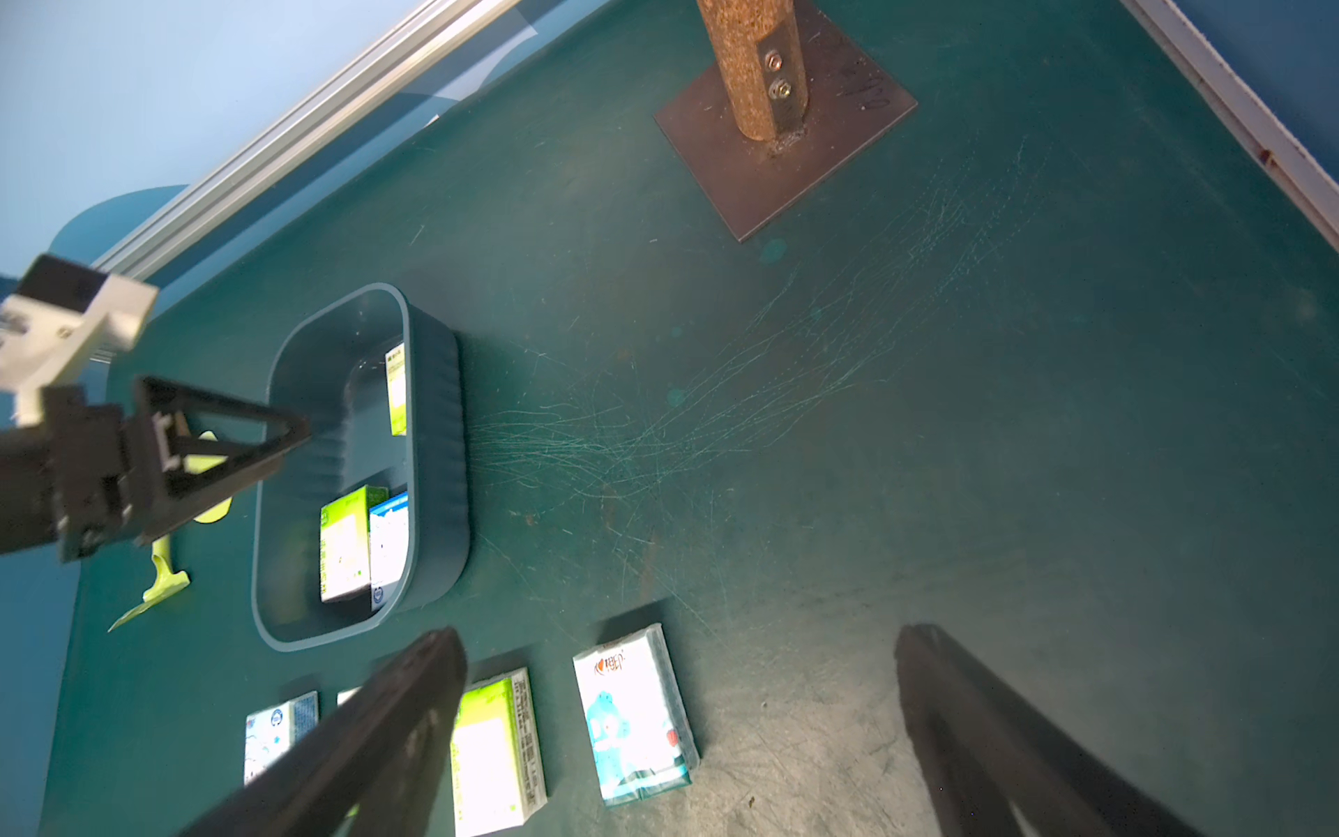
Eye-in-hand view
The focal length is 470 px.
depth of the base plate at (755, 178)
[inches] 13.9 inches.
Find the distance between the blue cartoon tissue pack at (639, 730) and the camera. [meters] 0.267 meters.
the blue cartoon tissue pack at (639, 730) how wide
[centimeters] 5.7 centimeters.
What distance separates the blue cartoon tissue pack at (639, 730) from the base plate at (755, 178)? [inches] 13.8 inches.
